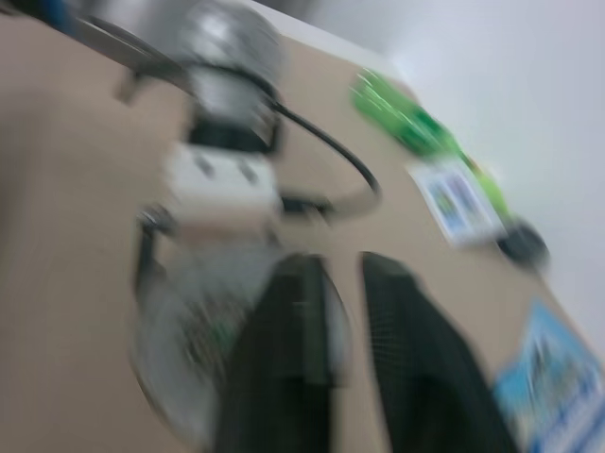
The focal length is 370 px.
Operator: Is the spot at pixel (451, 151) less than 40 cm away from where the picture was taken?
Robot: no
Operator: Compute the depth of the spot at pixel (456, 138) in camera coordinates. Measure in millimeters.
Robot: Estimated at 657 mm.
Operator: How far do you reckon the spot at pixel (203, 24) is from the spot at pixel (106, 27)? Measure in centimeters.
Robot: Somewhere around 5.2 cm.
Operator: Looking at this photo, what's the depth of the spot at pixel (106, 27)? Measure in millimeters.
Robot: 195 mm from the camera.
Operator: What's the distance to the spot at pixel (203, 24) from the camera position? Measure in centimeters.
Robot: Close to 19.6 cm.
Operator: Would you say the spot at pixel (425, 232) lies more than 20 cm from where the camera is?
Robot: yes
